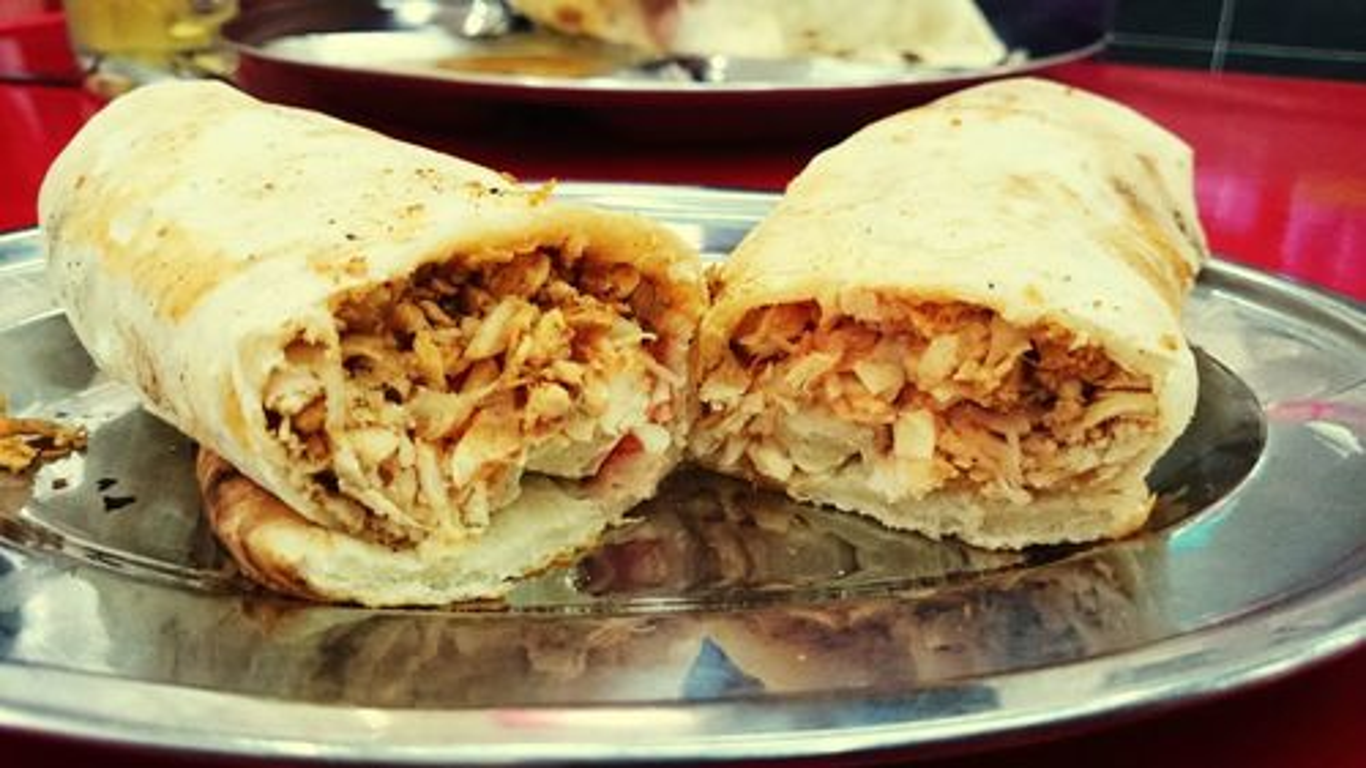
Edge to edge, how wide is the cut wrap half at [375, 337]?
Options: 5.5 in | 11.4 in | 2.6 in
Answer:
2.6 in
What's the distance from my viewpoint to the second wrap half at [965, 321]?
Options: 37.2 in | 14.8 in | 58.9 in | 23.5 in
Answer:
14.8 in
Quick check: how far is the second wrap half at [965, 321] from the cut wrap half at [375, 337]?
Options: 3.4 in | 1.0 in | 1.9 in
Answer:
3.4 in
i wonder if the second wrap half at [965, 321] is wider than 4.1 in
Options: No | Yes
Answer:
No
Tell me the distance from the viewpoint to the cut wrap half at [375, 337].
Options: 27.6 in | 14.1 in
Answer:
14.1 in
